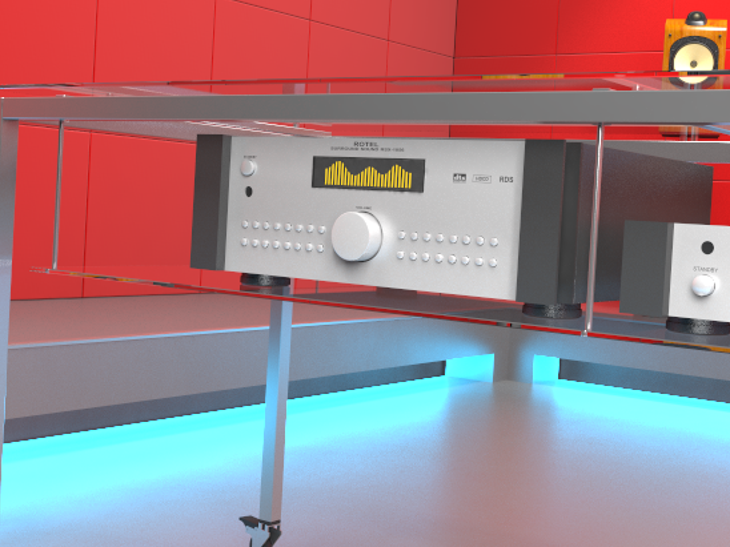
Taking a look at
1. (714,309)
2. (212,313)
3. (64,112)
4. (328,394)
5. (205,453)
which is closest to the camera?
(714,309)

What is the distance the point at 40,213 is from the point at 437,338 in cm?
126

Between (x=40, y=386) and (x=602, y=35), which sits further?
(x=602, y=35)

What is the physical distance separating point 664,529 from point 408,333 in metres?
1.47

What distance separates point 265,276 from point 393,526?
996 mm

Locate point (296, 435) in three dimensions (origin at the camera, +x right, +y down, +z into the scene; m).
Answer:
(-0.17, 0.40, 2.93)

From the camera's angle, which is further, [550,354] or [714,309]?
[550,354]

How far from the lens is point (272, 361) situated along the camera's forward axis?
184cm

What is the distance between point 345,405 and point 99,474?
110cm

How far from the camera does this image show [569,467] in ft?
8.91

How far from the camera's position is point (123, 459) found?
2.57 meters

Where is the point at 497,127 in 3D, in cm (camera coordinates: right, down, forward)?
(17, -19, 153)

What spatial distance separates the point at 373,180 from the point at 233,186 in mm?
181

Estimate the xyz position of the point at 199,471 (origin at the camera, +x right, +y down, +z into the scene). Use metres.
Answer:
(-0.35, 0.41, 2.49)

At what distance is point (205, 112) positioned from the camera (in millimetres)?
1198

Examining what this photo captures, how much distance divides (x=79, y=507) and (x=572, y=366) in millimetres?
2371

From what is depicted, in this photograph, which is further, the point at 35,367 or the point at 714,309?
the point at 35,367

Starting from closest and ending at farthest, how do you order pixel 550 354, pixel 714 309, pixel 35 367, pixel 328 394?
pixel 714 309
pixel 35 367
pixel 328 394
pixel 550 354

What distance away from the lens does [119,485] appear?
2346 millimetres

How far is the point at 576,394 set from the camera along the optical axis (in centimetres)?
386

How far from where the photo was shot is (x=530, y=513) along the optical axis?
2.29 m

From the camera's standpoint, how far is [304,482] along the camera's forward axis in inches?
96.2

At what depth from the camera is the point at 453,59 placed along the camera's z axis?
516cm
